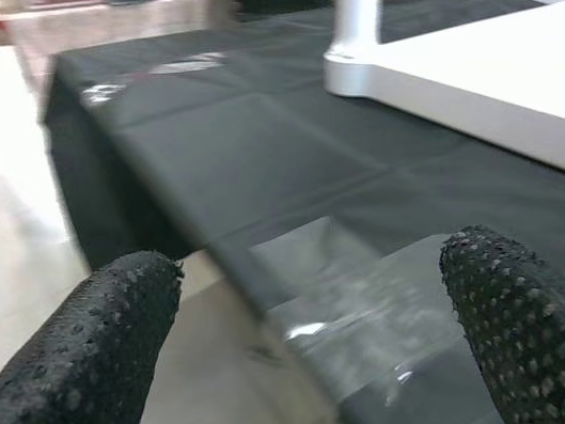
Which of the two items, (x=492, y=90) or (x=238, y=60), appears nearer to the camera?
(x=492, y=90)

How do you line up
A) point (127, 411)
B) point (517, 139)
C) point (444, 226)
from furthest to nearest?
point (517, 139)
point (444, 226)
point (127, 411)

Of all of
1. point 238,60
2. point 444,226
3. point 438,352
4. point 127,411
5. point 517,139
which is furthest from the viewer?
point 238,60

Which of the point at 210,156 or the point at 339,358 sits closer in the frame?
the point at 339,358

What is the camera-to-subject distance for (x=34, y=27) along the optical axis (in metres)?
0.95

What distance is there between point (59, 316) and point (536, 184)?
268 millimetres

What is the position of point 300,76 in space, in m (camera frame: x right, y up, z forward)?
(0.019, 0.139, 0.451)

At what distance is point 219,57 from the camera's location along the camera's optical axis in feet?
1.74

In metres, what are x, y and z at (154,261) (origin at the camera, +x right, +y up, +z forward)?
(-0.027, -0.010, 0.090)

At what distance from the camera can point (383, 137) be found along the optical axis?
0.32 metres

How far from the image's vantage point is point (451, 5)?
0.76 meters

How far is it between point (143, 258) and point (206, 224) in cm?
14.8

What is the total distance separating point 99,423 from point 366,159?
9.91 inches

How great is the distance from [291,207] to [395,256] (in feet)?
0.22

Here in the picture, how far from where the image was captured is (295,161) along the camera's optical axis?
29.2cm

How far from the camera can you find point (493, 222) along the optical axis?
0.23 meters

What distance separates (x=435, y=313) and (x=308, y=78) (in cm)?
32.2

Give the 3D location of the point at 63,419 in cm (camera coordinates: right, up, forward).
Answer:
(-2.9, -2.7, 5.7)

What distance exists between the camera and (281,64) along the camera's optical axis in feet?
1.62

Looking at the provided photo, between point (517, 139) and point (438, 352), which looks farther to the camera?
point (517, 139)

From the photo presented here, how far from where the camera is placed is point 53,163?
0.71m

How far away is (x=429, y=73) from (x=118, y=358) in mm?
351

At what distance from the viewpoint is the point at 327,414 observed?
154 millimetres
